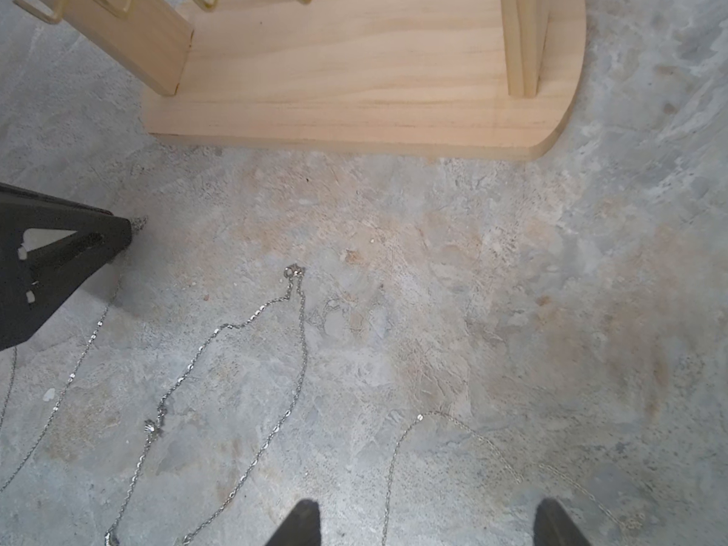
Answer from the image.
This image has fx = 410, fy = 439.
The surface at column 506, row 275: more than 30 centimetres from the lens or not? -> Nope
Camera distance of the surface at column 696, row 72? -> 15.9 centimetres
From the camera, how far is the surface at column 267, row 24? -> 24.5 centimetres
